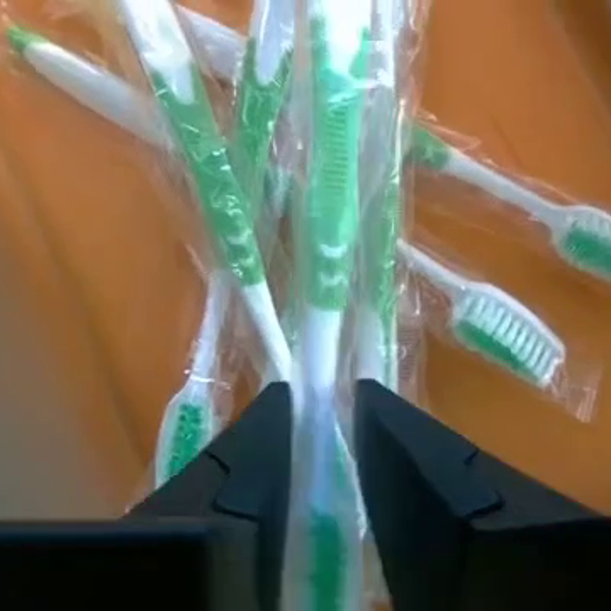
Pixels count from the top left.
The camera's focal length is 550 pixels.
Relative to my fingers, the green-accented toothbrush located at <599, 245> is on my right.
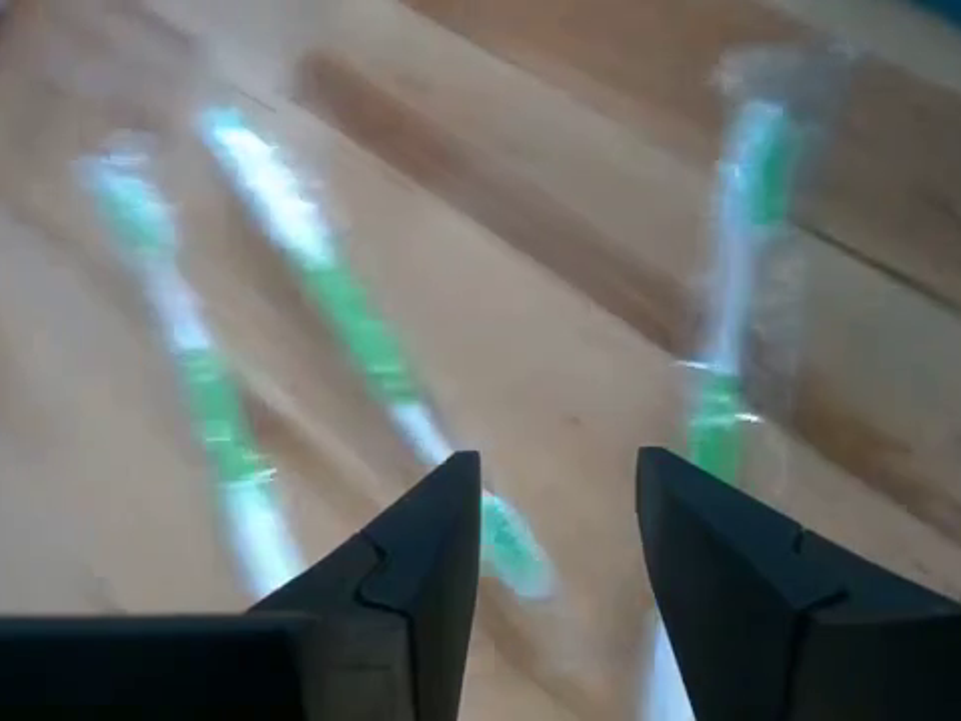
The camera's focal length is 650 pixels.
Relative to my fingers, the toothbrush located at <269, 187> is on my left.
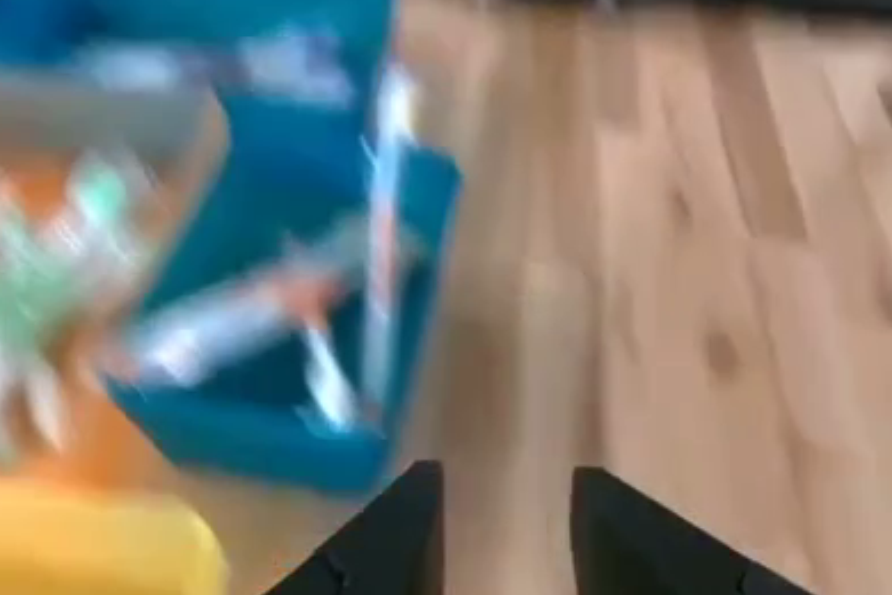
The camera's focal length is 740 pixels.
Relative to my fingers, the blue bin located at <225, 424> is on my left.
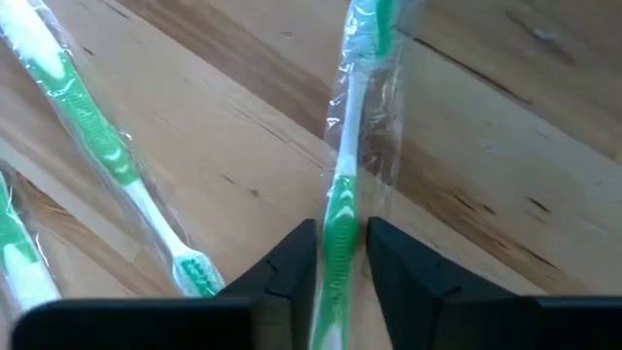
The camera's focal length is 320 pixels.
Relative to my fingers, the green-accented toothbrush located at <31, 285> is on my left.
